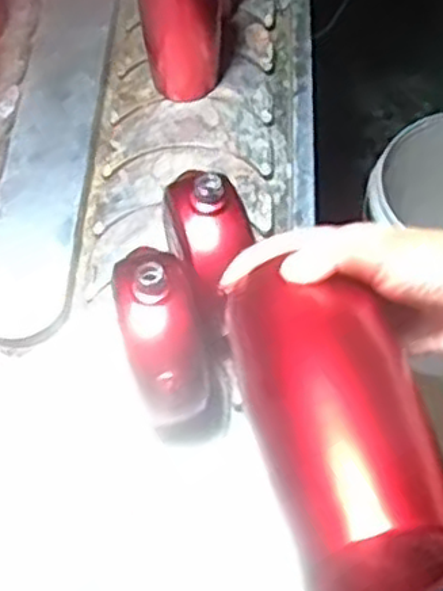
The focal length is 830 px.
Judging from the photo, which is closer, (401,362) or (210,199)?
(401,362)

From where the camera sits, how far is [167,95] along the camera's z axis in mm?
921

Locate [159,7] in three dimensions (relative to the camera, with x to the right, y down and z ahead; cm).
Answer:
(-6.1, -28.1, 83.0)

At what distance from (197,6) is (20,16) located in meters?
0.269

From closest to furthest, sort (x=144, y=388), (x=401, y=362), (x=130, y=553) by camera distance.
1. (x=401, y=362)
2. (x=144, y=388)
3. (x=130, y=553)

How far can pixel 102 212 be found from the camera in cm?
83.3

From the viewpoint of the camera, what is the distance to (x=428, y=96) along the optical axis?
1955 millimetres

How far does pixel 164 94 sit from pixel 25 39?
19.3cm

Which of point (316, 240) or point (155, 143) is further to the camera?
point (155, 143)

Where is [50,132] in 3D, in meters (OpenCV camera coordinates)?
(-0.182, -0.173, 0.890)

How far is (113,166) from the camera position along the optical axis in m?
0.868

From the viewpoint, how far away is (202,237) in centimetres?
68.7

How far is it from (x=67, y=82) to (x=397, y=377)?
0.654 metres

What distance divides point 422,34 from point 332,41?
280mm

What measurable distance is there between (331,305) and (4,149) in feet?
1.880

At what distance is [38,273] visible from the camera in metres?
0.791

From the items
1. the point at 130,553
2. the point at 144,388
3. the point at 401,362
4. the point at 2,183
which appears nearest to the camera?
the point at 401,362

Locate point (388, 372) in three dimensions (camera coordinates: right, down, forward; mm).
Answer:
(79, 37, 394)

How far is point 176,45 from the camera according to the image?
0.867 m

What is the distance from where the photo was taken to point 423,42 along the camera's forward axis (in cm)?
191.3

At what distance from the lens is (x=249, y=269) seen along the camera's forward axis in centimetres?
44.1

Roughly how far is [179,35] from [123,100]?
10.1cm

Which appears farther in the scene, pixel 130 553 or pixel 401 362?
pixel 130 553
